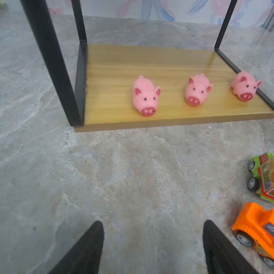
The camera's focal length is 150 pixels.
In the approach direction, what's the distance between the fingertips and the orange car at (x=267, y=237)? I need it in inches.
0.4 inches

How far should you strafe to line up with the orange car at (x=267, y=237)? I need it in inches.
right: 3.4 inches

